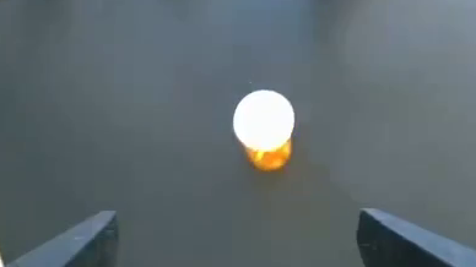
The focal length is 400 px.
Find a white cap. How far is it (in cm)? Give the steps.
Position in the image: (265, 110)
Edge pixels: (233, 120), (293, 120)
Size in the image = 293 - 233 = 60 px
Actual size: about 4.6 cm
Depth = focal length * actual size / size in the image = 400 * 4.6 / 60 = 30.7 cm
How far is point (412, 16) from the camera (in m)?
0.38
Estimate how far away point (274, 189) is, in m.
0.35
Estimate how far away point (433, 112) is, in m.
0.35
